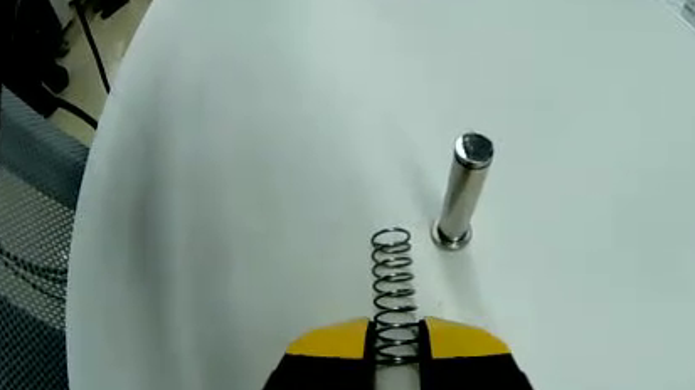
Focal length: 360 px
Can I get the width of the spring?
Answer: 0.015 meters
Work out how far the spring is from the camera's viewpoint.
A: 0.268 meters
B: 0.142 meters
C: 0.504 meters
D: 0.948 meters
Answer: B
